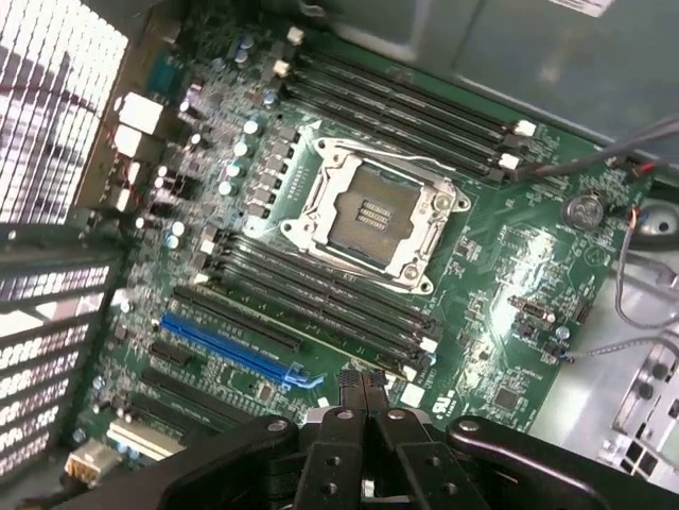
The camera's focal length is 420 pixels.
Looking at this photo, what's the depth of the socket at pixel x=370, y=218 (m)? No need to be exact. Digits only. 0.26
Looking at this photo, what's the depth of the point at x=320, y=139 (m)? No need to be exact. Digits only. 0.26
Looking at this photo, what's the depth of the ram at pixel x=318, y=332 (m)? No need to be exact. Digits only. 0.27
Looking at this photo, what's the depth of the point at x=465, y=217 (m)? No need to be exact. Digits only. 0.26
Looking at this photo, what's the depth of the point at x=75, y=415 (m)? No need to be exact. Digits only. 0.29
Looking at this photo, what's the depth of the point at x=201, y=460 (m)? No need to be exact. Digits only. 0.09
